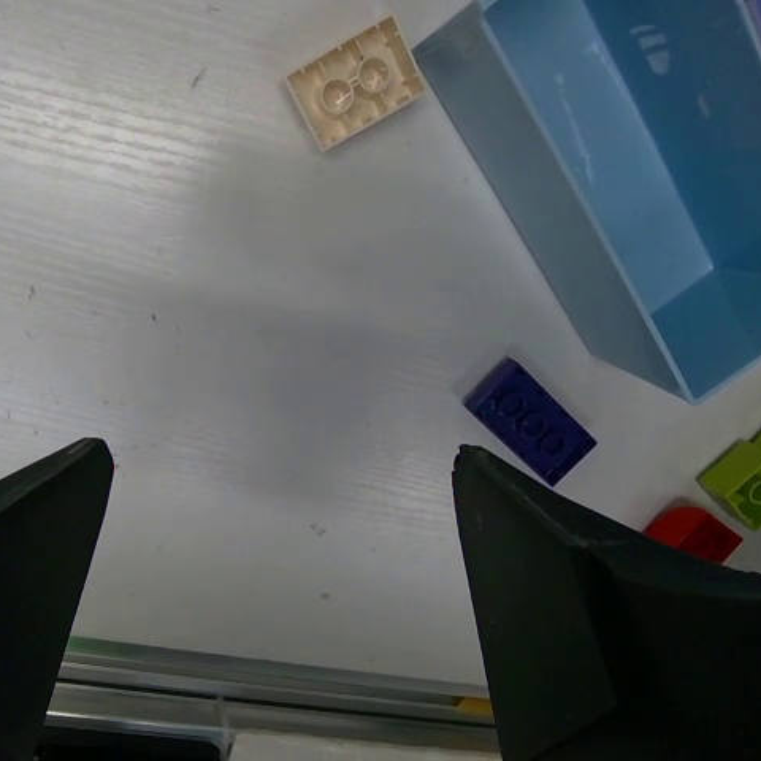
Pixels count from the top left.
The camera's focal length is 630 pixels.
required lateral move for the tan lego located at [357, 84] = Right
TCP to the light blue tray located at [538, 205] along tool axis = 12.6 centimeters
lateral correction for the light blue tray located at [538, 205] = Right
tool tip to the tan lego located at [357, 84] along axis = 15.5 centimeters
